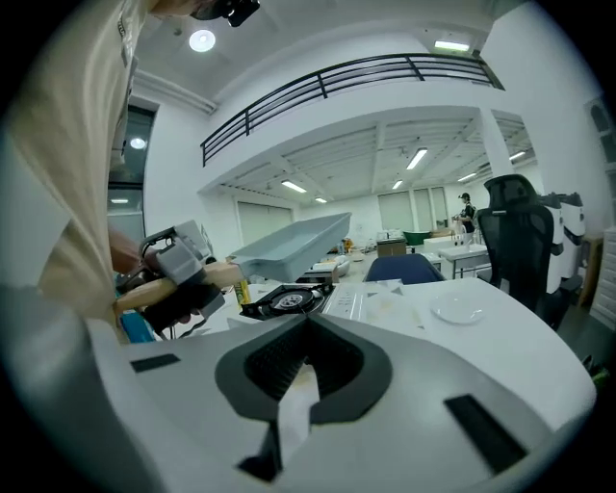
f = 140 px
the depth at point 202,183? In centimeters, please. around 264.8 cm
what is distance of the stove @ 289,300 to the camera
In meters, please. around 0.390 m
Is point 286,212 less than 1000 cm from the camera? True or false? true
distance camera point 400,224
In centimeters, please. around 545.3 cm
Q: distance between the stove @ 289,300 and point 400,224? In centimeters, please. around 647.0 cm
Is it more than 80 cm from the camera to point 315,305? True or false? false
